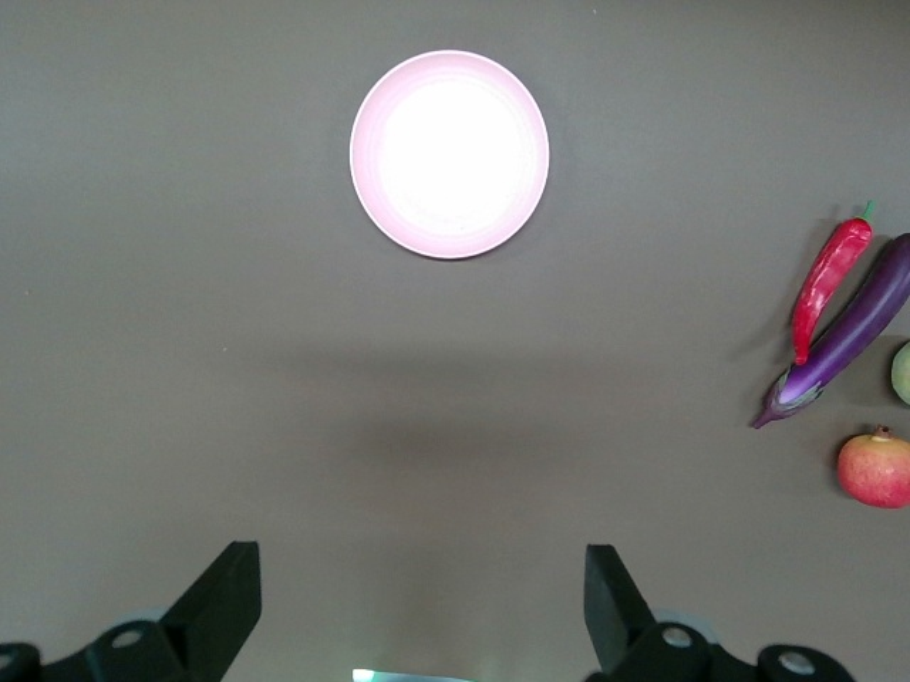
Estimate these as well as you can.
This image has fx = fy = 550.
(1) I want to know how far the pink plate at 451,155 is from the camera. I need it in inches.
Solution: about 21.9 inches
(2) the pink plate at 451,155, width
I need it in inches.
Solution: about 7.8 inches
